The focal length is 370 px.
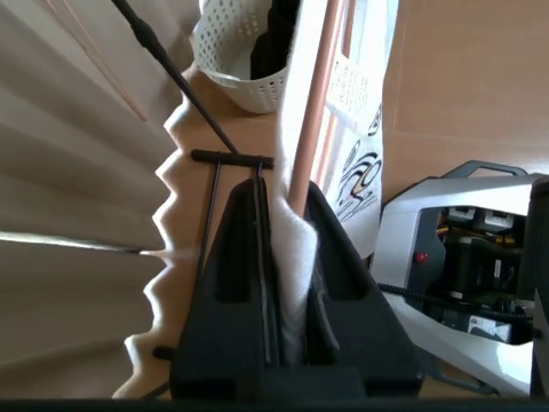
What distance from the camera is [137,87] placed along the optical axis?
1.186 metres

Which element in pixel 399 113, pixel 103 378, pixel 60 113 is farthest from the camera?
pixel 399 113

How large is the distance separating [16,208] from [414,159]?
4.002 feet

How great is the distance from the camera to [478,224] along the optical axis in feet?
3.729

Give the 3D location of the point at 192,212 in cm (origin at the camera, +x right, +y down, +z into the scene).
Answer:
(-32.4, 2.5, 144.3)

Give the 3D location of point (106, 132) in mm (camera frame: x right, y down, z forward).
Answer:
(-506, -223, 1085)

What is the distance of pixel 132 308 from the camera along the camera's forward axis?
1291 millimetres

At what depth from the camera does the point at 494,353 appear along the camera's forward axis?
0.974 meters

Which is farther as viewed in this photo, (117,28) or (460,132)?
(460,132)

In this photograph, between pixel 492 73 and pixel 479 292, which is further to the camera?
pixel 492 73

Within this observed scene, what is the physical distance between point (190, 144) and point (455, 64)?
1.038 metres

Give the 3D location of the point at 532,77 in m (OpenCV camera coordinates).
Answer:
(0.882, -0.443, 1.345)

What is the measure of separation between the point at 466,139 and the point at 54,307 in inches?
54.80

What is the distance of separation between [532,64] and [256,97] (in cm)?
96.1

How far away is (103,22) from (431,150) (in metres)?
1.119

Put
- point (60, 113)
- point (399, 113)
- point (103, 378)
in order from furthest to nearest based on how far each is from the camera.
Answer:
point (399, 113), point (103, 378), point (60, 113)

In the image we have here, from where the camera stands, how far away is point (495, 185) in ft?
3.460

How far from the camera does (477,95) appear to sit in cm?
136.5

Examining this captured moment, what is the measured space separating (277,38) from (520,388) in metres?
1.159

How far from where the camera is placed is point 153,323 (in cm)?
138.2

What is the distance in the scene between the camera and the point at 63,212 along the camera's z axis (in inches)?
36.23

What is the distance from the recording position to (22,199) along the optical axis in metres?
0.786

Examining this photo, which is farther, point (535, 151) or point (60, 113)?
point (535, 151)
